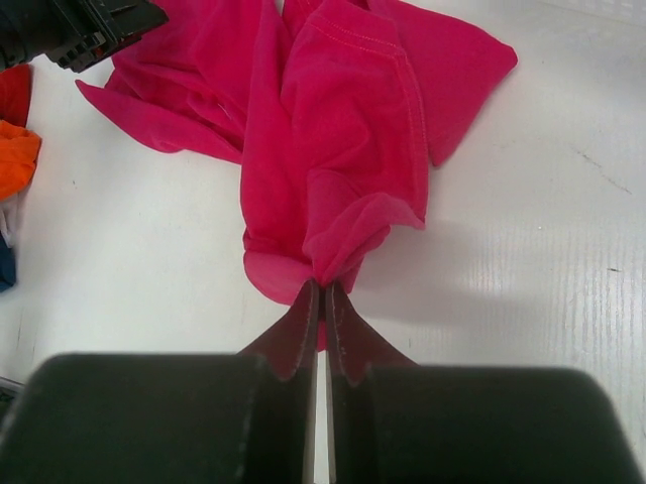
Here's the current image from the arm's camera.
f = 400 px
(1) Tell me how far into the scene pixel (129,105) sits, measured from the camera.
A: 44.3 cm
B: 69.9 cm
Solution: A
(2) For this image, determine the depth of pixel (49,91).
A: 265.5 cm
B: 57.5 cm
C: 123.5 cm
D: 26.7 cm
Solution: B
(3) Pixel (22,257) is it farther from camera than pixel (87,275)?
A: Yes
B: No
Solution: A
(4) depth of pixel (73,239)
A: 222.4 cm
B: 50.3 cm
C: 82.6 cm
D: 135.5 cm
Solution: B
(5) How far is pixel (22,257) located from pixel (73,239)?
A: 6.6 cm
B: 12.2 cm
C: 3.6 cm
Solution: B
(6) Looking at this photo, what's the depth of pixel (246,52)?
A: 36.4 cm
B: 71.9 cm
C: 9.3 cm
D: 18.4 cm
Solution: A
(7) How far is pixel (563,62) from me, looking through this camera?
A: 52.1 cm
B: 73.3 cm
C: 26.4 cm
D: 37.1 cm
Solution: C
